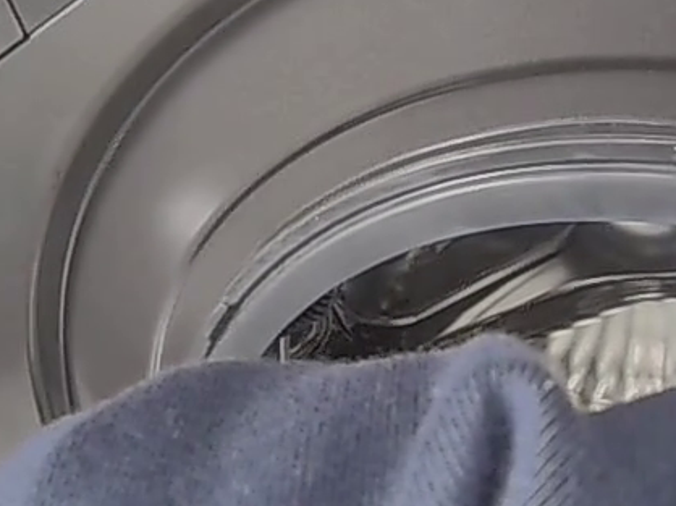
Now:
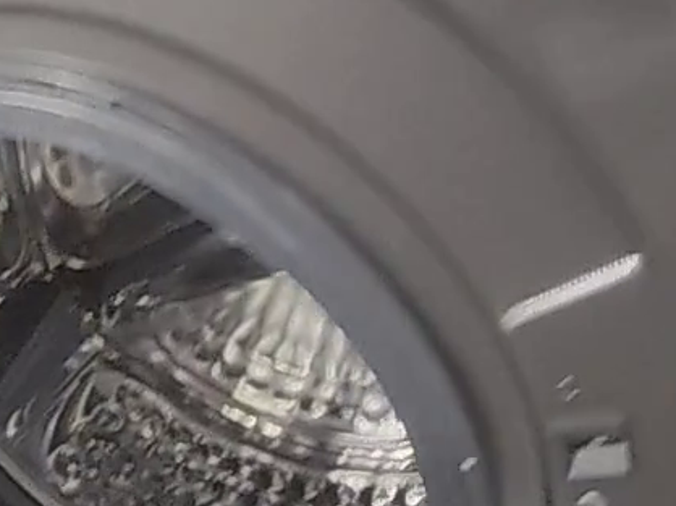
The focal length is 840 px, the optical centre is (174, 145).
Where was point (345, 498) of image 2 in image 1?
out of view
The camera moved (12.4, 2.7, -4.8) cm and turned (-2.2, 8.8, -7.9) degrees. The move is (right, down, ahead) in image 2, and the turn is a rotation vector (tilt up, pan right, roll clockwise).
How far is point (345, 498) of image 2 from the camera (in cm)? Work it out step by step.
Match in image 1: out of view, so can't triangulate
Depth by eye ≈ 49.0 cm
